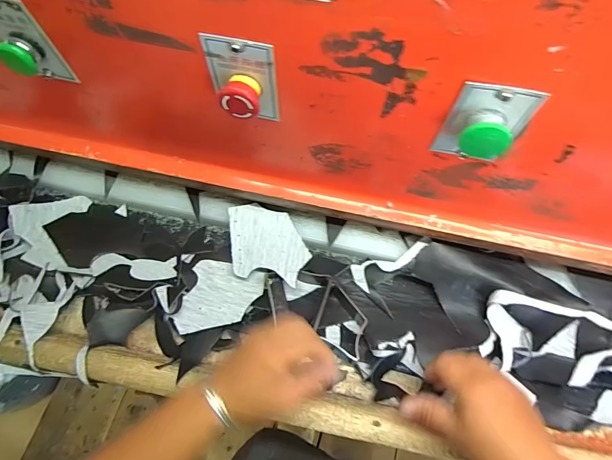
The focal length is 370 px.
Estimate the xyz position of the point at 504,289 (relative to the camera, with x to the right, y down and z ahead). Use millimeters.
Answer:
(258, 77, 484)

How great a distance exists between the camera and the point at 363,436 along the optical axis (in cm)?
41.0

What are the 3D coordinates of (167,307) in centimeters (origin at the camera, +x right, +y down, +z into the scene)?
(-17.6, 9.8, 47.2)

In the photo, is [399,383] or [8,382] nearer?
[399,383]

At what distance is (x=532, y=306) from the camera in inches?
18.45

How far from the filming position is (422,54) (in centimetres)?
27.3

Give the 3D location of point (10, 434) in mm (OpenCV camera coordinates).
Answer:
(-1047, 725, 1321)

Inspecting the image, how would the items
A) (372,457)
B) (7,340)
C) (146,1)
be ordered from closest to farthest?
(146,1) < (7,340) < (372,457)

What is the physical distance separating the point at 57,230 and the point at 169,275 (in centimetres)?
17.6

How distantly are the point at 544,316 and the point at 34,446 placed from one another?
4.601 feet

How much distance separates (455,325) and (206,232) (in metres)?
0.370

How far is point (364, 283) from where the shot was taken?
516mm

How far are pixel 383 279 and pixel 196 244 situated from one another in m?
0.272

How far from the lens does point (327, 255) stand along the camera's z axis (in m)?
0.545

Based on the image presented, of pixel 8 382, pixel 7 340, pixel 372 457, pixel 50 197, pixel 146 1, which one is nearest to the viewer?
pixel 146 1

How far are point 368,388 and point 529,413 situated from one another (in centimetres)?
18.1

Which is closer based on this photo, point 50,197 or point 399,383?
point 399,383

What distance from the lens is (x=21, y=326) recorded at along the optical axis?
442 millimetres

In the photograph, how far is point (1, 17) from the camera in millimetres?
329

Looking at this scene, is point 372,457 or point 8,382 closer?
point 8,382

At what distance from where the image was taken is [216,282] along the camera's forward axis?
0.511 metres

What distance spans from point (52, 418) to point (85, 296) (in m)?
0.938

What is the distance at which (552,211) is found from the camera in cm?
41.6
